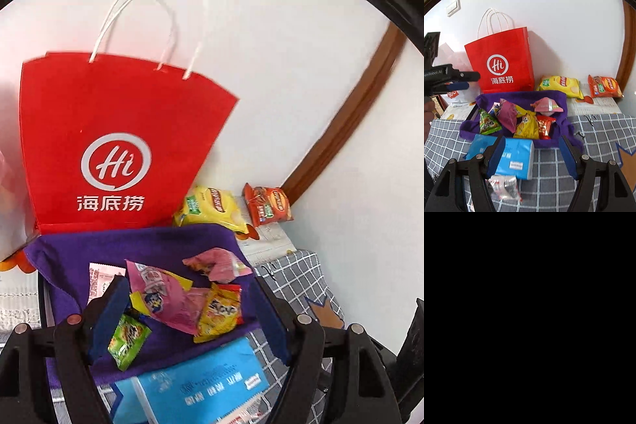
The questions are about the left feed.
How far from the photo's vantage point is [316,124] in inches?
19.21

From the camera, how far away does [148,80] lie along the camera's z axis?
0.151 m

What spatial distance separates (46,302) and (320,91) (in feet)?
2.253

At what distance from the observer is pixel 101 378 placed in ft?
0.433

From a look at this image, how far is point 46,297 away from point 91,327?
8.35 inches

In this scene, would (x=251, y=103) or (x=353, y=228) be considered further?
(x=353, y=228)

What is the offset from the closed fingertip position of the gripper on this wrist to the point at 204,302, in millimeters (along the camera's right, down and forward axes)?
(5, 90, 153)

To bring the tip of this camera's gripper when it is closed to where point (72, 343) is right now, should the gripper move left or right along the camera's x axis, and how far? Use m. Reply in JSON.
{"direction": "left", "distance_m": 0.034}

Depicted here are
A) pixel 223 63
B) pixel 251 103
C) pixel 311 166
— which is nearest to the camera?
pixel 223 63

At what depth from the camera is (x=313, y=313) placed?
39.1 centimetres

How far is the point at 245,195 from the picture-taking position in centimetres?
56.3

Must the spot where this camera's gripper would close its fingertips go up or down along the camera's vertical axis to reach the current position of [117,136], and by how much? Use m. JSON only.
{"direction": "up", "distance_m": 0.126}

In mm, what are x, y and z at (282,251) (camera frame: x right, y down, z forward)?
(194, 104, 512)

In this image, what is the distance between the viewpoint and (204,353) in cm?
20.2

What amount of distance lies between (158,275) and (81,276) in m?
0.122

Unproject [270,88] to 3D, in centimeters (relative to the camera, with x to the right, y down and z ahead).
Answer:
(12.5, -25.0, 33.9)

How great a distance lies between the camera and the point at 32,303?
166 millimetres

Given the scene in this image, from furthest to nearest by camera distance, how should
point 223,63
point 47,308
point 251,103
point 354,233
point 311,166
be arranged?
1. point 311,166
2. point 354,233
3. point 251,103
4. point 223,63
5. point 47,308

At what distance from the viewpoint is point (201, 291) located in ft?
0.942

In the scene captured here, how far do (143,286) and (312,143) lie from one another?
613 millimetres

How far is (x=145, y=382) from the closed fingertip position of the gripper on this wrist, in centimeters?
13.8

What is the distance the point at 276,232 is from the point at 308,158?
268mm

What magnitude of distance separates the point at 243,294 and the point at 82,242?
276 mm

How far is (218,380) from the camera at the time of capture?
17.0cm

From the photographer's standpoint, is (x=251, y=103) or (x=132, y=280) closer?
(x=132, y=280)

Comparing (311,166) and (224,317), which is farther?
(311,166)

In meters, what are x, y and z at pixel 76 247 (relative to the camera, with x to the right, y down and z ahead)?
(-0.197, 0.049, 0.242)
